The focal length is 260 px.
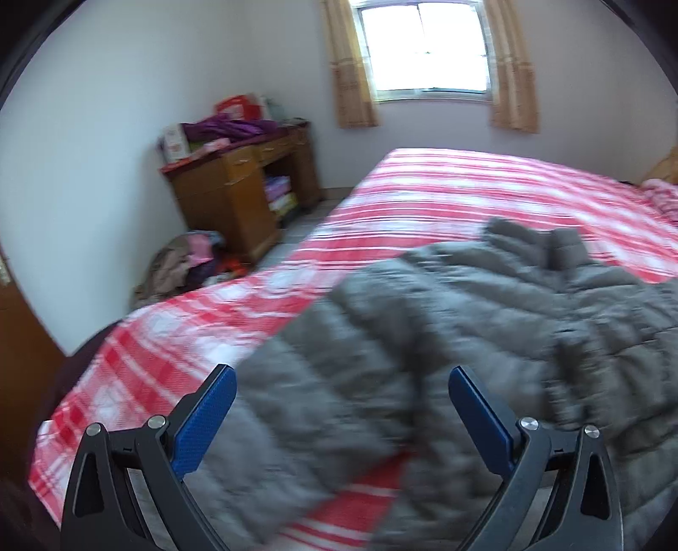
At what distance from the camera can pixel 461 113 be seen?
4.944ft

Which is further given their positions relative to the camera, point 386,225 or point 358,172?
point 358,172

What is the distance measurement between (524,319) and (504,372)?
86 millimetres

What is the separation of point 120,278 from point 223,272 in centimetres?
68.3

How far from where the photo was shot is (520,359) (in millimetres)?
183

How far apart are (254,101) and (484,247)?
2179 mm

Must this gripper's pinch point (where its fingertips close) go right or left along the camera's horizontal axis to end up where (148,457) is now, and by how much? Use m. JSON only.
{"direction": "left", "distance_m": 0.054}

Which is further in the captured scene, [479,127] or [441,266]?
[479,127]

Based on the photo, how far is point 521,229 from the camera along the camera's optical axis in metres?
0.319

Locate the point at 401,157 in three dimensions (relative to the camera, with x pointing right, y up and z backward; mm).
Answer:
(259, 574, -995)

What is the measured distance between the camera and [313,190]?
2.171m

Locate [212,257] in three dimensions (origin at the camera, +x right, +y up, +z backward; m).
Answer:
(-0.754, 0.201, -1.391)

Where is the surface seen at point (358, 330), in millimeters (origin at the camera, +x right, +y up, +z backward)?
(17, -36, -242)

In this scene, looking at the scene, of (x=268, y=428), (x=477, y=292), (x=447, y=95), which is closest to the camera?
(x=268, y=428)

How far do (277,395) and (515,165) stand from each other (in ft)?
3.815

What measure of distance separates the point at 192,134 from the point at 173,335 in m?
1.503

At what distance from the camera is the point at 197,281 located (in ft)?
4.378

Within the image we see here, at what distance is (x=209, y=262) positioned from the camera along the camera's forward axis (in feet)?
4.509

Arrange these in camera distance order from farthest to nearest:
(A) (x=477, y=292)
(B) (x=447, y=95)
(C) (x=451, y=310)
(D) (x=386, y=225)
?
(B) (x=447, y=95) > (D) (x=386, y=225) > (A) (x=477, y=292) > (C) (x=451, y=310)

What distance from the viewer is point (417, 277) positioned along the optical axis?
0.893ft

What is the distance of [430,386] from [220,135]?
161.8 centimetres

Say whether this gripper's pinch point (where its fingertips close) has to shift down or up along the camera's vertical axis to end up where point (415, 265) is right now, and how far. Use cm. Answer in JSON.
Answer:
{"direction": "up", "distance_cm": 6.7}

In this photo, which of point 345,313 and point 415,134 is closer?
point 345,313

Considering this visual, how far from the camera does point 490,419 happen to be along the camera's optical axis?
0.233 feet

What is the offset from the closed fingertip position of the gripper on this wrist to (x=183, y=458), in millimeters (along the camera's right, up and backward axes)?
(-50, -19, 71)

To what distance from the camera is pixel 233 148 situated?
3.999 ft

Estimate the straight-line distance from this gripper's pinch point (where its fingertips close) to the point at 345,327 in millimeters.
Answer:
117
